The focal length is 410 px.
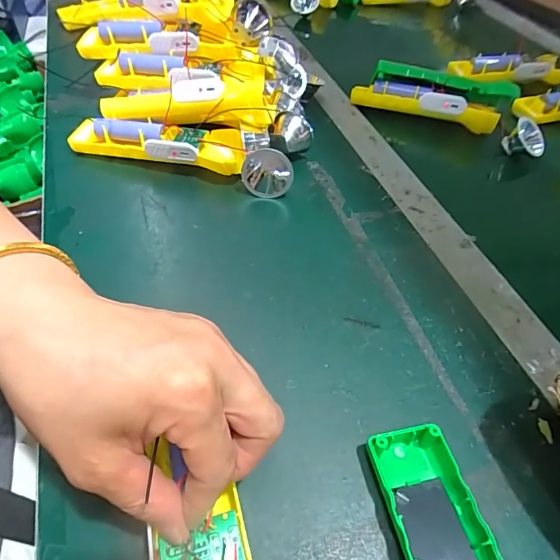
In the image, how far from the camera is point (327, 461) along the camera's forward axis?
232mm

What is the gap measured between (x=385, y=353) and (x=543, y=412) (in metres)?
0.103

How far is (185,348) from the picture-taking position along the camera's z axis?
0.512 ft

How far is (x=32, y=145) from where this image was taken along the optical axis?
577 mm

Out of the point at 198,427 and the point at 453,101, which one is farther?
the point at 453,101

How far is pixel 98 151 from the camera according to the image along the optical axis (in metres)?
0.381

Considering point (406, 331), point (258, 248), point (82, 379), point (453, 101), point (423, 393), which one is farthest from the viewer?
point (453, 101)

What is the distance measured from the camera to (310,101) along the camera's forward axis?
49.0 cm

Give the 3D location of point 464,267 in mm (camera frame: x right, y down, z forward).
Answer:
(153, -10, 336)

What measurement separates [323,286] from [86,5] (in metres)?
0.552

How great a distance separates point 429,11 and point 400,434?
84.5 cm

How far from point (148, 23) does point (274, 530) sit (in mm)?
451

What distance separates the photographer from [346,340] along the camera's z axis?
28.3 centimetres

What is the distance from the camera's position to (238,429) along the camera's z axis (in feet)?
0.576

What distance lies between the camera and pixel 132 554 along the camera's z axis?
0.199 meters

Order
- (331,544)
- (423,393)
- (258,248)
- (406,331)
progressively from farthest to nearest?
1. (258,248)
2. (406,331)
3. (423,393)
4. (331,544)

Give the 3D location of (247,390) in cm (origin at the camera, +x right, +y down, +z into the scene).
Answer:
(-1.4, 4.7, 17.1)

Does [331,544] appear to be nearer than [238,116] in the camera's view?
Yes

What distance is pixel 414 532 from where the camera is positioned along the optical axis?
0.206 m

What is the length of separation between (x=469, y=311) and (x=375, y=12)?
696 millimetres

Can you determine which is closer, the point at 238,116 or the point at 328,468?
the point at 328,468

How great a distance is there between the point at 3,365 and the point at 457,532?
22.4 cm

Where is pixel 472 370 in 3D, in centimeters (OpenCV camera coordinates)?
(13.0, 6.1, 27.5)
